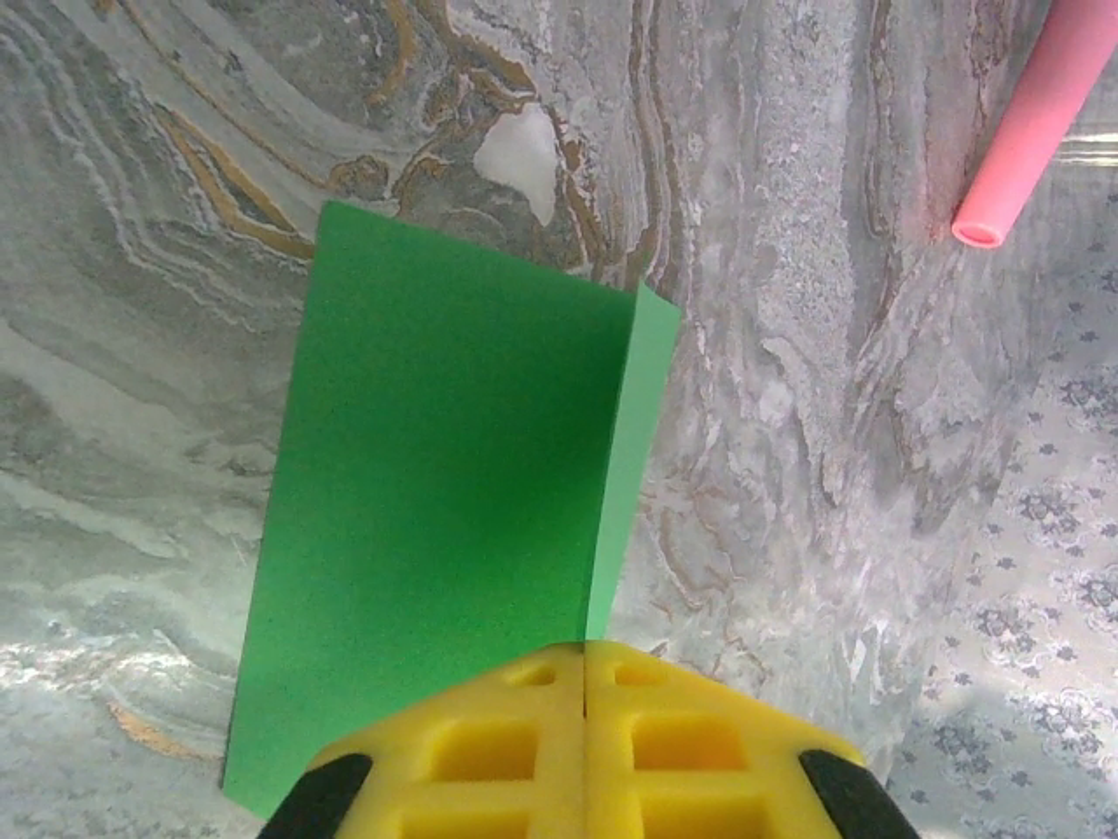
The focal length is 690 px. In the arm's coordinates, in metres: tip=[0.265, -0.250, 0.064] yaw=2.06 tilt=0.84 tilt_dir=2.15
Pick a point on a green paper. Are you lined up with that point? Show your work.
Green paper: pixel (476, 394)
Where the gripper would land, going straight down: (462, 604)
Offset right in the image ≈ 0.008 m
Offset up in the image ≈ 0.032 m
Image right, in the arm's axes = (cos(yaw), sin(yaw)) = (cos(2.06), sin(2.06)) = (-0.470, 0.883)
Image up, in the arm's axes = (-sin(yaw), cos(yaw)) = (-0.883, -0.470)
Move = offset right × image right + offset up × image up = 0.008 × (-0.470, 0.883) + 0.032 × (-0.883, -0.470) = (-0.032, -0.008) m
Target = tip + move = (0.265, -0.250) + (-0.032, -0.008) = (0.233, -0.258) m
Distance to move = √((-0.032)² + (-0.008)²) = 0.033 m
Lined up (within 0.02 m)? 0.033 ≥ 0.02, so no
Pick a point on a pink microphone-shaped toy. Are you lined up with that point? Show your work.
Pink microphone-shaped toy: pixel (1076, 39)
Where the gripper would land, going straight down: (462, 604)
Offset right in the image ≈ 0.335 m
Offset up in the image ≈ 0.110 m
Image right, in the arm's axes = (cos(yaw), sin(yaw)) = (cos(2.06), sin(2.06)) = (-0.470, 0.883)
Image up, in the arm's axes = (-sin(yaw), cos(yaw)) = (-0.883, -0.470)
Move = offset right × image right + offset up × image up = 0.335 × (-0.470, 0.883) + 0.110 × (-0.883, -0.470) = (-0.255, 0.244) m
Target = tip + move = (0.265, -0.250) + (-0.255, 0.244) = (0.010, -0.006) m
Distance to move = √((-0.255)² + 0.244²) = 0.353 m
Lined up (within 0.02 m)? 0.353 ≥ 0.02, so no
